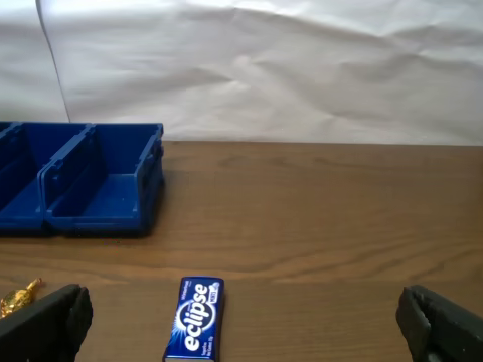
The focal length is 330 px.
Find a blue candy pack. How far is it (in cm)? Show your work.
Pixel: (193, 345)
Opposite edges: (174, 317), (220, 322)
Apparent size = sqrt((220 - 174)^2 + (322 - 317)^2) = 46 px
True size ≈ 3.7 cm
Depth = focal length * true size / apparent size = 330 * 3.7 / 46 = 26.5 cm
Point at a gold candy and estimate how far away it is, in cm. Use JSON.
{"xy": [19, 298], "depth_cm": 28.5}
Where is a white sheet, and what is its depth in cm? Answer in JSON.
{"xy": [329, 70], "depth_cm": 56.3}
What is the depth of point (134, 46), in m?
0.526
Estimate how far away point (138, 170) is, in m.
0.347
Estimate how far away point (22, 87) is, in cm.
55.6
